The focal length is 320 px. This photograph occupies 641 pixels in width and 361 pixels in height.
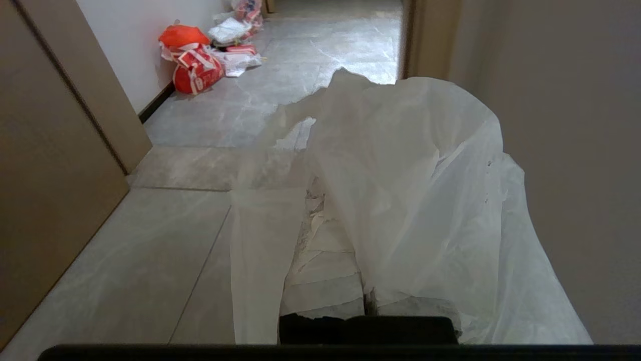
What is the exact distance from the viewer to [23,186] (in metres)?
0.798

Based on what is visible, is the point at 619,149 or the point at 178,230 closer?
the point at 619,149

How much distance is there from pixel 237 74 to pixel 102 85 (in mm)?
828

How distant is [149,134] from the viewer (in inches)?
56.17

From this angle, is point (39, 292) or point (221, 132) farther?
point (221, 132)

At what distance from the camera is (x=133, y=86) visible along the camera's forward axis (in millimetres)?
1453

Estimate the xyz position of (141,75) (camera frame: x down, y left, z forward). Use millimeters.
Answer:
(-495, 833, 1491)

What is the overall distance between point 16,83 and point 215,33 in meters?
1.357

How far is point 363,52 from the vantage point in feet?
6.284

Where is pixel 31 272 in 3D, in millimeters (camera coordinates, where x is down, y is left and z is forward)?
(228, 740, 821)

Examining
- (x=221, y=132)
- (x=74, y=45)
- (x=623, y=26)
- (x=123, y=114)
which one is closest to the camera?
(x=623, y=26)

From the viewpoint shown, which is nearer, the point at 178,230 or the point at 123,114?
the point at 178,230

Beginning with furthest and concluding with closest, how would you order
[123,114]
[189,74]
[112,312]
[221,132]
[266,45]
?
[266,45] → [189,74] → [221,132] → [123,114] → [112,312]

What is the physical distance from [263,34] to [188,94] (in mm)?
865

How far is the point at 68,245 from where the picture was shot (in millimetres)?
921

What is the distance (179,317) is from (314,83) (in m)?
1.253

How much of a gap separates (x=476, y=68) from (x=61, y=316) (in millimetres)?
1160

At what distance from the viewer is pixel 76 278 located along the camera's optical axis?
0.903m

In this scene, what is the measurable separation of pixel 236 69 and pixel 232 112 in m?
0.430

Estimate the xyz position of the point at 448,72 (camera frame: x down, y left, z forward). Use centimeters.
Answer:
(-25.2, -29.2, 74.0)

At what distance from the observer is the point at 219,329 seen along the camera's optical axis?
77.0 centimetres

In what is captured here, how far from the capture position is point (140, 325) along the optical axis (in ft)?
2.591

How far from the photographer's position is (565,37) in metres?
0.391
